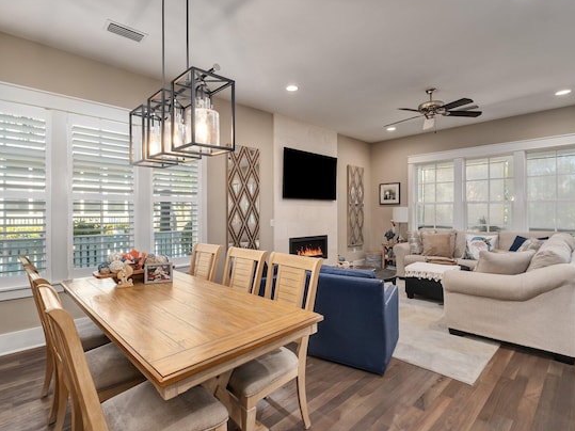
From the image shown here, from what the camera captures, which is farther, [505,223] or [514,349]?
[505,223]

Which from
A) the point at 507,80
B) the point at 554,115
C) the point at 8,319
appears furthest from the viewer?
the point at 554,115

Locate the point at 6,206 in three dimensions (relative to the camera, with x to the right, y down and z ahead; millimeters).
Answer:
(-2552, -82, 2641)

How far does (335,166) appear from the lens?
6.09 metres

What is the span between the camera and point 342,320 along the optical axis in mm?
2453

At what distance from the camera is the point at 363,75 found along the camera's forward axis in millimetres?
3690

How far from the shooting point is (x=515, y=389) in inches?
88.3

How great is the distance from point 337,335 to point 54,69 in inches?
143

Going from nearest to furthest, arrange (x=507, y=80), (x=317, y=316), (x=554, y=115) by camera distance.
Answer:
(x=317, y=316) → (x=507, y=80) → (x=554, y=115)

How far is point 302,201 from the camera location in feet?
18.2

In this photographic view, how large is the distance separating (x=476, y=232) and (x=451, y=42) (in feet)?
12.2

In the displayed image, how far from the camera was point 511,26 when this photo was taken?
9.08 ft

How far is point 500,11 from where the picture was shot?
2.56m

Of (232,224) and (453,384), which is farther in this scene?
(232,224)

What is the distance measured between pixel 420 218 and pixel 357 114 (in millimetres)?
2823

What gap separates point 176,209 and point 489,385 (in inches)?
138

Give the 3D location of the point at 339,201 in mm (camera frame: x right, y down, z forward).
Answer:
(1075, -301, 6478)

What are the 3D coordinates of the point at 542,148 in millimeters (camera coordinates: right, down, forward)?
(4105, -1078, 5196)

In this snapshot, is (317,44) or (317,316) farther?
(317,44)

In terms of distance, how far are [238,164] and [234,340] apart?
11.5 ft

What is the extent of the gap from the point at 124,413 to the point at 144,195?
2778 mm

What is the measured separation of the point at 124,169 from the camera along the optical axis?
11.1 feet

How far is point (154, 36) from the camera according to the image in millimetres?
2744
